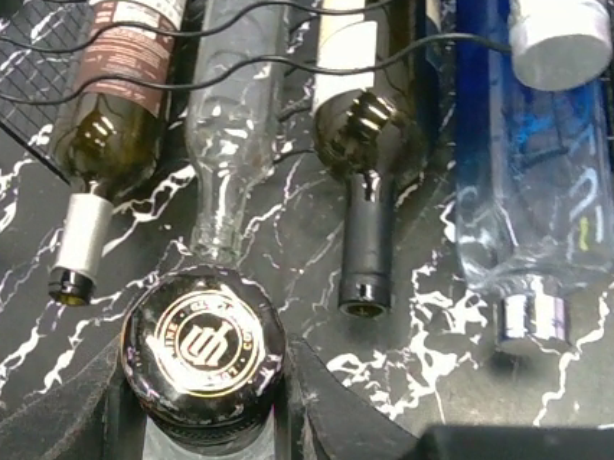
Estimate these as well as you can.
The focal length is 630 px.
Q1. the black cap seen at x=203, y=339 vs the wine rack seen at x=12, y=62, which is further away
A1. The wine rack

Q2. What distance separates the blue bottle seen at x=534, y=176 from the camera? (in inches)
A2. 11.8 in

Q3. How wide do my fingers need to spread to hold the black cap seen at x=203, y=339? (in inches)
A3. 1.2 in

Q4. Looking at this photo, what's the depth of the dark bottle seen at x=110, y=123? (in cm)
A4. 41.1 cm

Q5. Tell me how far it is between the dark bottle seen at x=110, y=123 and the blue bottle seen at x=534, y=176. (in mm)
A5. 259 mm

